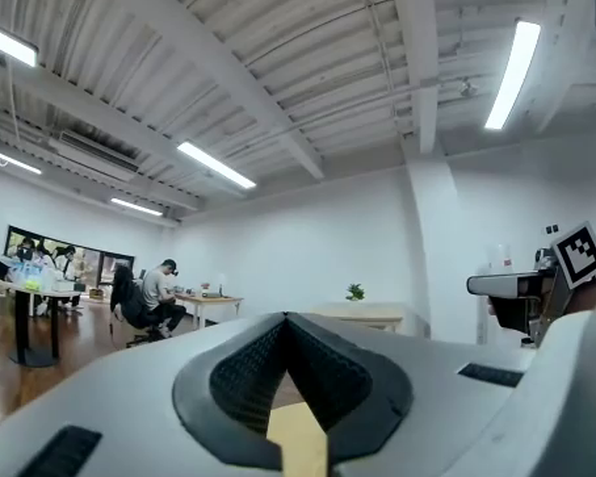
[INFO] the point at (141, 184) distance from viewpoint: 3.36 meters
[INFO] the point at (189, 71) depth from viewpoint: 1.38 meters
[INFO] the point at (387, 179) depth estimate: 2.57 meters
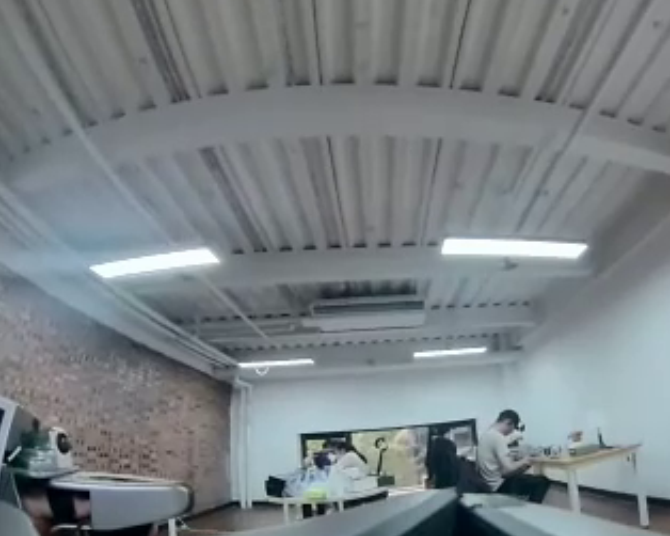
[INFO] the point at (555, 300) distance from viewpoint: 3.62 meters
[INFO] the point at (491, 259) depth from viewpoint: 3.00 meters
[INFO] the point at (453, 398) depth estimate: 4.72 meters
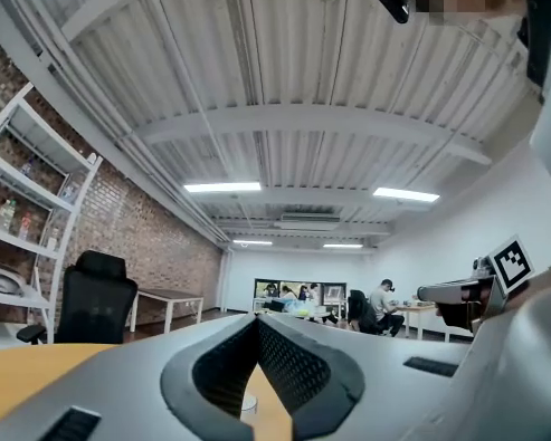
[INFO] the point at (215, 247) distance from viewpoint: 5.70 meters
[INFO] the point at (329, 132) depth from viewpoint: 2.03 meters
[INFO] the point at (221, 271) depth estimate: 5.57 meters
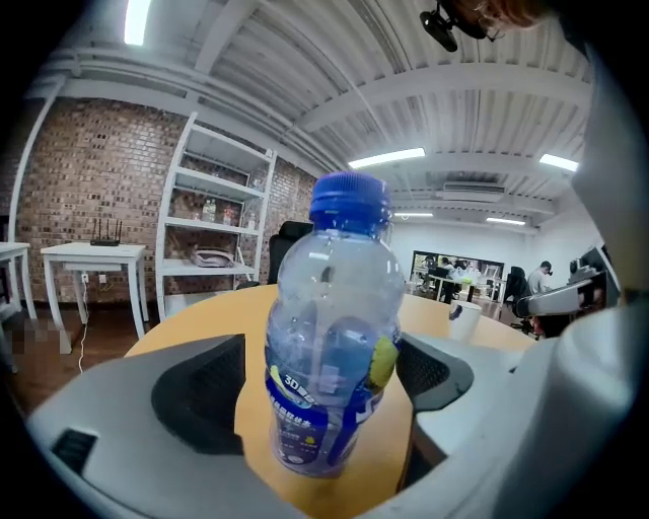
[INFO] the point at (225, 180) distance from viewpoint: 1.16 meters
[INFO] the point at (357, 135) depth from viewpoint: 2.18 meters
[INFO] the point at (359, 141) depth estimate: 2.33 meters
